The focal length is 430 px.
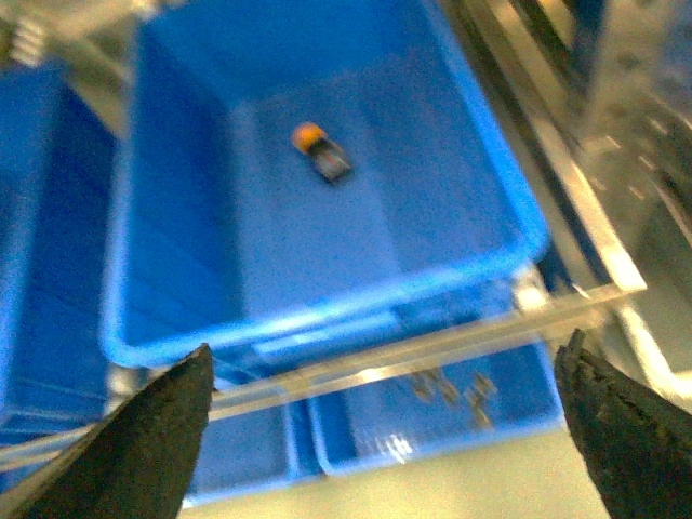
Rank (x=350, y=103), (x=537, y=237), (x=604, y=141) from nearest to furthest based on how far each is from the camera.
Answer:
(x=537, y=237)
(x=604, y=141)
(x=350, y=103)

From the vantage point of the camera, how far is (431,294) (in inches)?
12.07

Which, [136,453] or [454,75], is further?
[454,75]

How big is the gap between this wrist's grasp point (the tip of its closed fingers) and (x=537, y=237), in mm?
222

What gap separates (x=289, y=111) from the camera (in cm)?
63.0

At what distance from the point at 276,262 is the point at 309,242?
1.86 inches

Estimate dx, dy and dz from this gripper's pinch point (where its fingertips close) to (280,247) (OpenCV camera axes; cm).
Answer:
(-8.9, -4.4, 43.2)

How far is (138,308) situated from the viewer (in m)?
0.37

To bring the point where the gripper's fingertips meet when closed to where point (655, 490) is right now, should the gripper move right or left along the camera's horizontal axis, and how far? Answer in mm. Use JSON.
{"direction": "right", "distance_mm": 43}

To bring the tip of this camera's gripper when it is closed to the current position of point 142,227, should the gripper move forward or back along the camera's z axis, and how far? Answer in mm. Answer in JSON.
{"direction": "forward", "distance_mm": 307}

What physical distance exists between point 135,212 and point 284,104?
32.1 centimetres

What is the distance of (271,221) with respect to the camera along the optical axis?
0.55m

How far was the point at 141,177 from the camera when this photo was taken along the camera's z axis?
0.43m

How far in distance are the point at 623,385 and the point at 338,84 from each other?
62.1cm

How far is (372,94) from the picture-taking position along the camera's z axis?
0.60 meters

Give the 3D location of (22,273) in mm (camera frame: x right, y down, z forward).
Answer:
(-324, 8, 427)

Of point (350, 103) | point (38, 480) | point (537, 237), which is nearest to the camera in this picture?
point (38, 480)

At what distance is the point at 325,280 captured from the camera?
0.50 meters

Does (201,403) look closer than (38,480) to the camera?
No

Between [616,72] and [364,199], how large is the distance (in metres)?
0.28

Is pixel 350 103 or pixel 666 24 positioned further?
pixel 350 103

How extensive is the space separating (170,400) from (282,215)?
484 mm

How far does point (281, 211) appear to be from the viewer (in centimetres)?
55.6

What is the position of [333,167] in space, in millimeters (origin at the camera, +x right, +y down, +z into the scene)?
(-16, -124, 546)

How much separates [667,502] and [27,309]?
19.97 inches

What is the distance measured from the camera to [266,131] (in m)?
0.62

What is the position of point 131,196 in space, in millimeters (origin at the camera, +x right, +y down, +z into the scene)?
(-204, -65, 405)
